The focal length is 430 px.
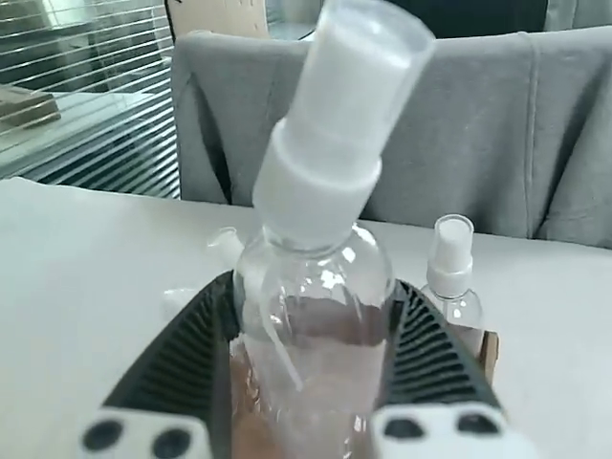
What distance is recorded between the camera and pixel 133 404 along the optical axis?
0.082 metres

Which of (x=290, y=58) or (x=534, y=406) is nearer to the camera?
(x=534, y=406)

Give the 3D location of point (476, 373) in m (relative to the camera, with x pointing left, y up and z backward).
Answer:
(-0.034, -0.030, -0.090)

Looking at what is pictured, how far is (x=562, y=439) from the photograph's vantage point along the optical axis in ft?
0.920

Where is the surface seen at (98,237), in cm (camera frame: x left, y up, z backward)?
(25.4, -0.9, -50.9)

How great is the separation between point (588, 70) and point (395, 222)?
0.233 metres

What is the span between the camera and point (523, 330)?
361 mm

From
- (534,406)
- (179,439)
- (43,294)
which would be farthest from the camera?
(43,294)

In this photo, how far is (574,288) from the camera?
402 mm

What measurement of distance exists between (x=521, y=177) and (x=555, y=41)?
0.414 feet

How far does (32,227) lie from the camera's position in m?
0.535

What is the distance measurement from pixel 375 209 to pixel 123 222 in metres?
0.310

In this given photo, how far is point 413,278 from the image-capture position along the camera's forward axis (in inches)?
16.54

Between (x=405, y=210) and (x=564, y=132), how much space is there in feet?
0.557

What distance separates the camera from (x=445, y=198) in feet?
1.527

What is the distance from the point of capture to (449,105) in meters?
0.408

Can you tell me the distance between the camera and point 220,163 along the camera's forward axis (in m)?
0.553

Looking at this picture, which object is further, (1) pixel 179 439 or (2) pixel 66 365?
(2) pixel 66 365

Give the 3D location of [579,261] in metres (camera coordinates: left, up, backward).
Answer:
(-0.265, -0.032, -0.432)

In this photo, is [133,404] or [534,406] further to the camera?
[534,406]

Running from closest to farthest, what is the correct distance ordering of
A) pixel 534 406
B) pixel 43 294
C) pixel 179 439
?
pixel 179 439 → pixel 534 406 → pixel 43 294

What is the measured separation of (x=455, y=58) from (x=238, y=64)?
0.221 meters

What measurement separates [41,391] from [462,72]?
1.436 ft
